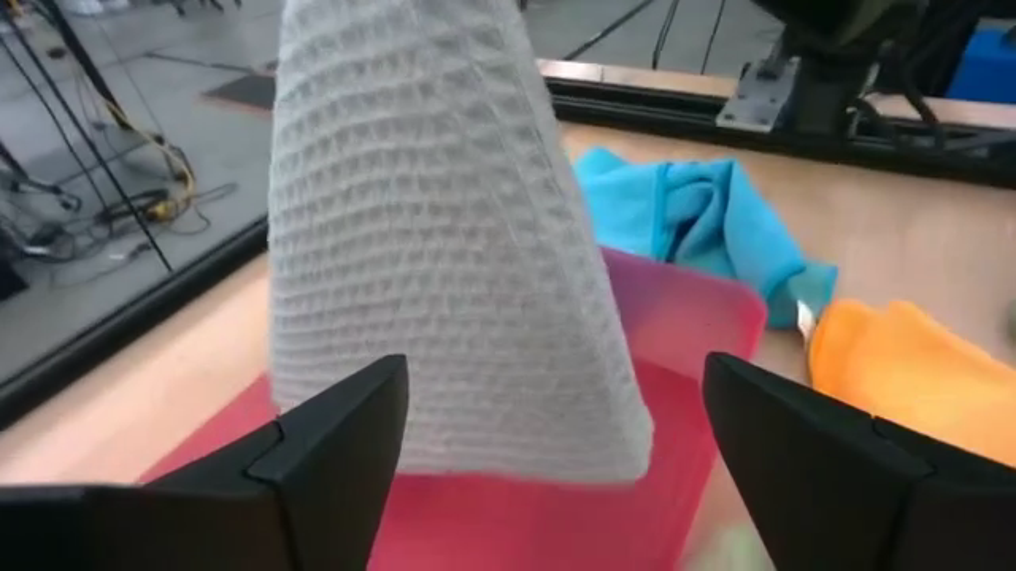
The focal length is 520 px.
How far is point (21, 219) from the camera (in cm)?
215.4
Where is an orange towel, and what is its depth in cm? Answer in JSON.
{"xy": [891, 364], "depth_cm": 25.2}
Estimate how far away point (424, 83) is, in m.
0.12
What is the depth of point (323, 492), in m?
0.07
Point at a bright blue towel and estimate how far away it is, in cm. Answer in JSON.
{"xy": [683, 213], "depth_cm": 35.5}
